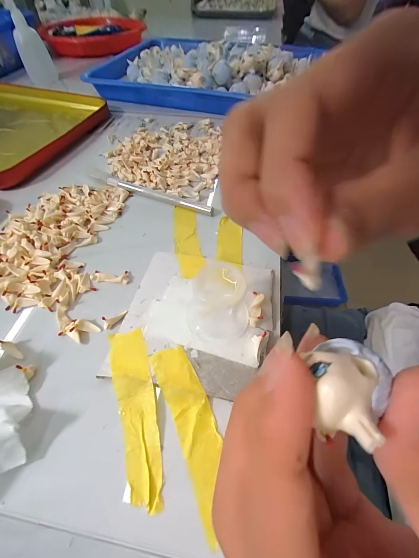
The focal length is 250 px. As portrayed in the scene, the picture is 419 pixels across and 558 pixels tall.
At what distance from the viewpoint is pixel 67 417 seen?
12.7 cm

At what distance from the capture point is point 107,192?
0.226 meters

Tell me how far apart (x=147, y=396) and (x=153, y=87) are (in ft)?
1.213

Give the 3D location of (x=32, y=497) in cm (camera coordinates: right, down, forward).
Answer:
(-7.8, 9.7, 10.8)

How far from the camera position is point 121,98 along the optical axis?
0.354m

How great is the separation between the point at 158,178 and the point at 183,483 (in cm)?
22.8

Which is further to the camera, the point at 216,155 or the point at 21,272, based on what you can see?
the point at 216,155

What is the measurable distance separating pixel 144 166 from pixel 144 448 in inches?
9.56

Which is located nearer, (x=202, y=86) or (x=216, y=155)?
(x=216, y=155)

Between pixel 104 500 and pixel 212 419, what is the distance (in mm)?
56

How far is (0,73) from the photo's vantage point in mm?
437

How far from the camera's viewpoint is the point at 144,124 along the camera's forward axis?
1.047 ft

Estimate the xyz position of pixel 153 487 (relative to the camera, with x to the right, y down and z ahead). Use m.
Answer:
(-0.025, 0.093, 0.109)

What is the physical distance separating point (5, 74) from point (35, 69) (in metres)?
0.101

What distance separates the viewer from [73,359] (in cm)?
14.3

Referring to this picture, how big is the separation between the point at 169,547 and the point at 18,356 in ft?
0.401

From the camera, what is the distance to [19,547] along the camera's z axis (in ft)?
0.325

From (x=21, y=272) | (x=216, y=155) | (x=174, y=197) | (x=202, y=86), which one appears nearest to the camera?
(x=21, y=272)

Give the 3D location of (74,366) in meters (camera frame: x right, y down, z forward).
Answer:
(-0.078, 0.050, 0.141)

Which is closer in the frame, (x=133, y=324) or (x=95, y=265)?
(x=133, y=324)

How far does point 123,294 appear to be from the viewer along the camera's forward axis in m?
0.170

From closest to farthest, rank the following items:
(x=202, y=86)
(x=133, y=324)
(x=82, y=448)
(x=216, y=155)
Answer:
(x=82, y=448)
(x=133, y=324)
(x=216, y=155)
(x=202, y=86)

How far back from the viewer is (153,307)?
0.520ft
